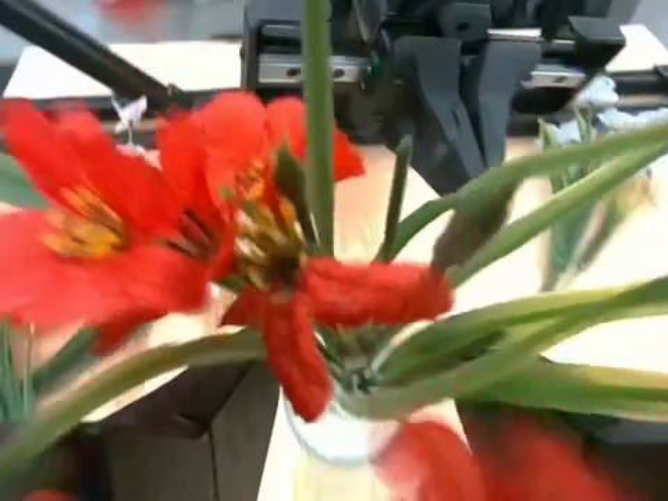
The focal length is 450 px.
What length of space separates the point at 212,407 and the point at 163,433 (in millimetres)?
17

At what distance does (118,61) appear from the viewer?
0.330 meters

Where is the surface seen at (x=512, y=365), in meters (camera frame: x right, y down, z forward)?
(0.031, 0.020, 0.078)

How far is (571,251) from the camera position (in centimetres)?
35.3

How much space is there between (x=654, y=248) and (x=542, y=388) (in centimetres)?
36.2

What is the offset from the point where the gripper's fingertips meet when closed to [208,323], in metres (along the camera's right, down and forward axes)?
(-0.097, 0.033, 0.206)

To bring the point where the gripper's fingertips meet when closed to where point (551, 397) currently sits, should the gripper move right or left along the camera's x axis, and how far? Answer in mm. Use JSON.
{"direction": "right", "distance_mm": 25}

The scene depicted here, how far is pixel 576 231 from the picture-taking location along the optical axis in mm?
363

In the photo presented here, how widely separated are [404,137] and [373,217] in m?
0.155

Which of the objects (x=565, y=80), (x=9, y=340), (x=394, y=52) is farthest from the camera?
(x=9, y=340)

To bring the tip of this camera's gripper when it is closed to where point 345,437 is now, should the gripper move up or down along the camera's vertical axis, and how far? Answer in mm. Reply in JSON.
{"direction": "down", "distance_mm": 93}

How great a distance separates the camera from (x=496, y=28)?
0.626 feet

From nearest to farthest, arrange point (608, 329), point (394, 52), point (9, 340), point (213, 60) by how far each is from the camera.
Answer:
point (394, 52), point (9, 340), point (608, 329), point (213, 60)

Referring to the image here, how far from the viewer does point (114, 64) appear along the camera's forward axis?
0.329 m

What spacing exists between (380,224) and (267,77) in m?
0.189

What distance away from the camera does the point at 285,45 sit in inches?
7.14

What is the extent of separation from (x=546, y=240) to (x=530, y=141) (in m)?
0.110

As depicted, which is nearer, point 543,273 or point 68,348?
point 68,348

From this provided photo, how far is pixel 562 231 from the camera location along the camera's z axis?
0.361 meters

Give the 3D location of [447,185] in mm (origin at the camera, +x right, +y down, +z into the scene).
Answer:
(48, -27, 190)

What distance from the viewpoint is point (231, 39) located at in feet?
1.604

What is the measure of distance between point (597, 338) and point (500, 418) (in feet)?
0.921

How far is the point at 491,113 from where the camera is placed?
18.6cm

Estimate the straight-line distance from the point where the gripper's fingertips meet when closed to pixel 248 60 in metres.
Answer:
0.129

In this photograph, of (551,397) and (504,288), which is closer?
(551,397)

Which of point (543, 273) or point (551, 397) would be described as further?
point (543, 273)

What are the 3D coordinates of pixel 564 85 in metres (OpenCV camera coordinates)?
(0.120, -0.086, 0.236)
